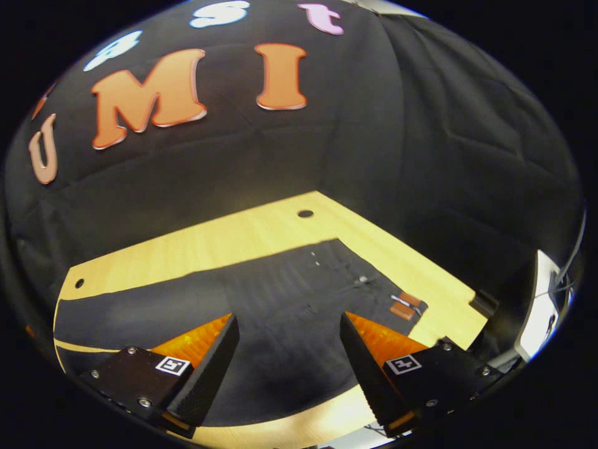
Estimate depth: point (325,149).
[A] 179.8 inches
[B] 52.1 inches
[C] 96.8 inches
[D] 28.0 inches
[D] 28.0 inches
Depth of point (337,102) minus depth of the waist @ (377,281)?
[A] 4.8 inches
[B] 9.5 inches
[B] 9.5 inches
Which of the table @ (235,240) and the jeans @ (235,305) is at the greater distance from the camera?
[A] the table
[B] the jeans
[A] the table
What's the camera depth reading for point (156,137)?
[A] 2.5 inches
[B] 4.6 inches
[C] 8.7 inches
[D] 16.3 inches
[D] 16.3 inches
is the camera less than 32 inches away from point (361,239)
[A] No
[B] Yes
[B] Yes
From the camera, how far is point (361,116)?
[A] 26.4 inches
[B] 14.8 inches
[A] 26.4 inches
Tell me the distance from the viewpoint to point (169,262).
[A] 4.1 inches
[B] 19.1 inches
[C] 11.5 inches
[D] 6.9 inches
[B] 19.1 inches
